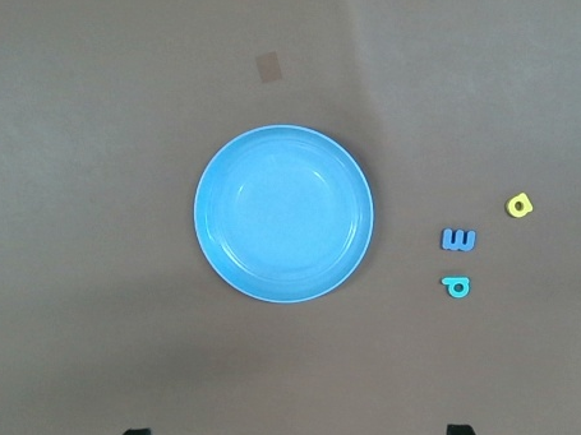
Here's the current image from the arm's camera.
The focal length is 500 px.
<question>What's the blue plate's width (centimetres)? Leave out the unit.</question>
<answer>19.7</answer>
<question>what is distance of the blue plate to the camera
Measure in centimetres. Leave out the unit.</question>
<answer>56.6</answer>
